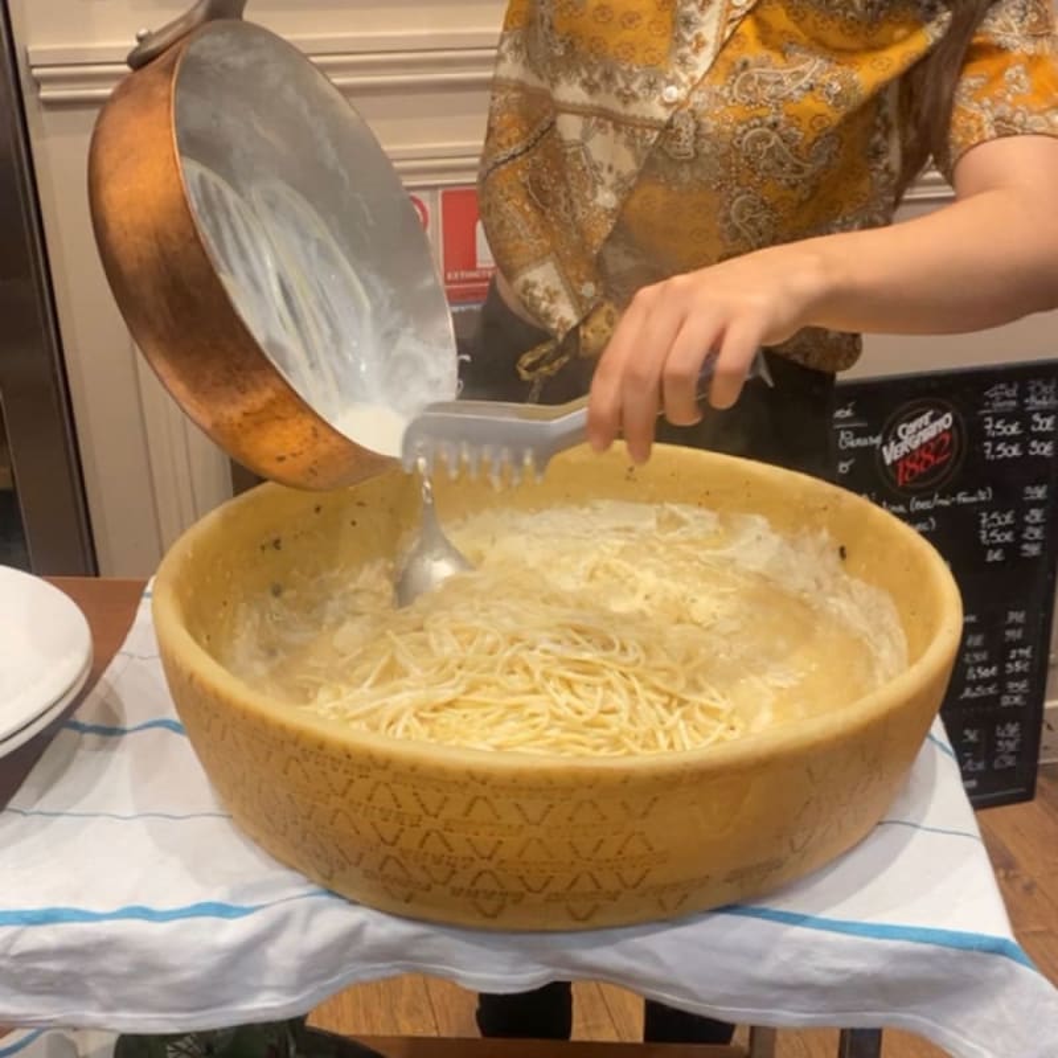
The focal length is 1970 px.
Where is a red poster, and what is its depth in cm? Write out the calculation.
Position in the image: (463, 246)
Edge pixels: (456, 188), (470, 302)
Size in the image = sqrt((470 - 456)^2 + (302 - 188)^2) = 115 px
Actual size ≈ 10.8 cm
Distance = focal length * actual size / size in the image = 1970 * 10.8 / 115 = 185.0 cm
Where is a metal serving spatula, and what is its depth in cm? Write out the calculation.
Position in the image: (507, 434)
Edge pixels: (401, 455), (771, 381)
Size in the image = sqrt((771 - 401)^2 + (455 - 381)^2) = 377 px
Actual size ≈ 19.4 cm
Distance = focal length * actual size / size in the image = 1970 * 19.4 / 377 = 101.4 cm
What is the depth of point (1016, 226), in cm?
101.4
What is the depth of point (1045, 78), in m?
1.085
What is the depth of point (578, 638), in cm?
106.2
